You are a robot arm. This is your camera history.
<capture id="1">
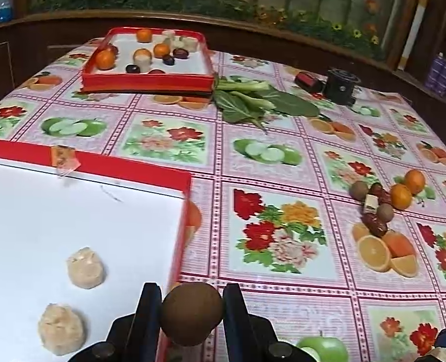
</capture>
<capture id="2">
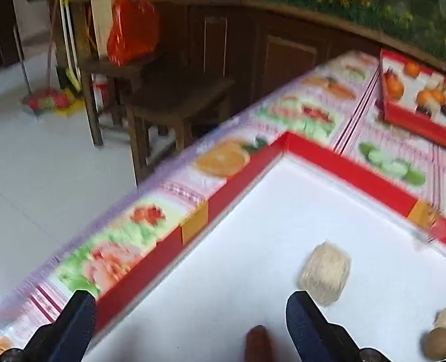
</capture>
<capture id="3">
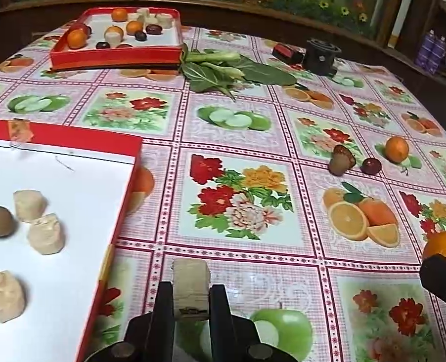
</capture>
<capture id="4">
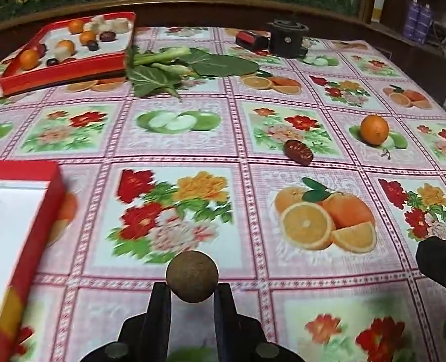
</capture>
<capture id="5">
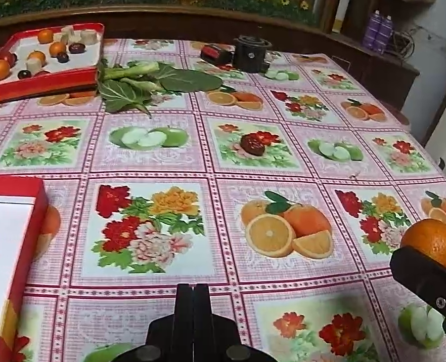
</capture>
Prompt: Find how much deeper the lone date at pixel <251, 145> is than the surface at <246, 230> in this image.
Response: Around 8.7 cm deeper.

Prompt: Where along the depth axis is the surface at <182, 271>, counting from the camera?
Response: Depth: 21.2 cm.

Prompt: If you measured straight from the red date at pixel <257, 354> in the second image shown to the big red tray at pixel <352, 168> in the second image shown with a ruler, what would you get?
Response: 16.8 cm or so.

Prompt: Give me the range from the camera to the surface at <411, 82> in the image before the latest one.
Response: It's roughly 48.2 cm from the lens.

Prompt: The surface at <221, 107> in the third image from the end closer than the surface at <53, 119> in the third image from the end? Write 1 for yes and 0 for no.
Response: 0

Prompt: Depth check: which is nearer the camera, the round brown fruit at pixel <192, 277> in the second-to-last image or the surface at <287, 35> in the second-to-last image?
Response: That would be the round brown fruit at pixel <192, 277> in the second-to-last image.

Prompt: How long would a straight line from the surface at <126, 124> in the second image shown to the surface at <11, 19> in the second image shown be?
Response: Close to 242.9 cm.

